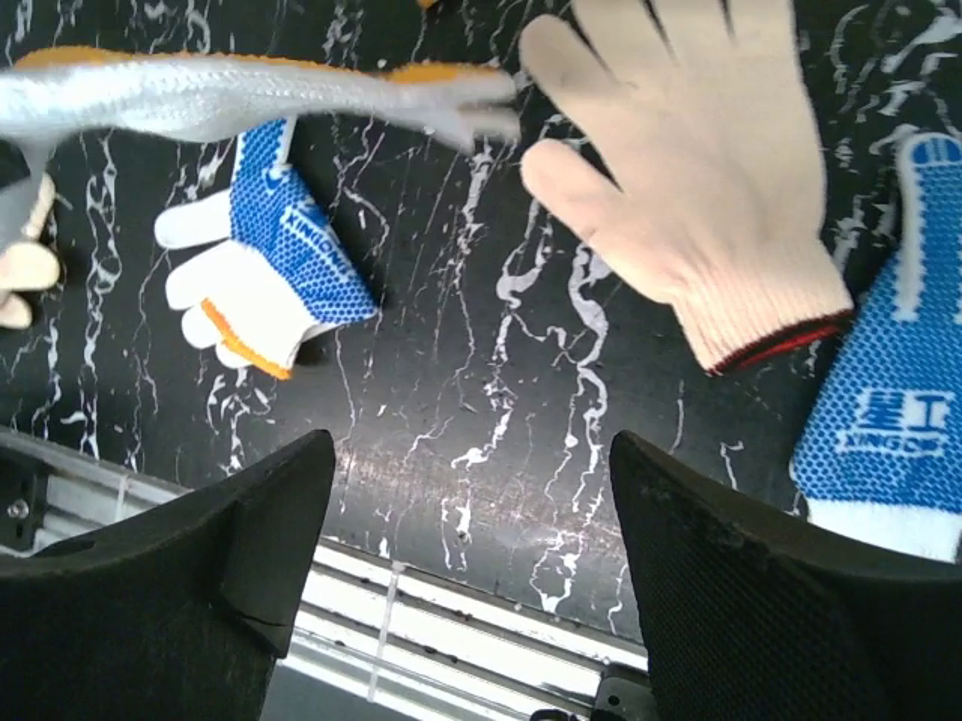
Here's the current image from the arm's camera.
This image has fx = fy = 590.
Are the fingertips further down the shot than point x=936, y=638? No.
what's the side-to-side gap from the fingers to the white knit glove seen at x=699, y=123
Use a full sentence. The left/right displacement of the white knit glove seen at x=699, y=123 relative to the tool tip is 11.0 centimeters to the right.
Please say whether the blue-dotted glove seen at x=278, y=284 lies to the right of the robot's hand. no
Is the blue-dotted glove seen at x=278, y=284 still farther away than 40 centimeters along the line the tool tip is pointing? no
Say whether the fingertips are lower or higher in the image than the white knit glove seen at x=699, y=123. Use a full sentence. The fingertips are lower in the image.
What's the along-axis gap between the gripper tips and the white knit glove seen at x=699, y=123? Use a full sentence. The forward distance from the fingertips along the tool axis to the white knit glove seen at x=699, y=123 is 20.0 centimeters.
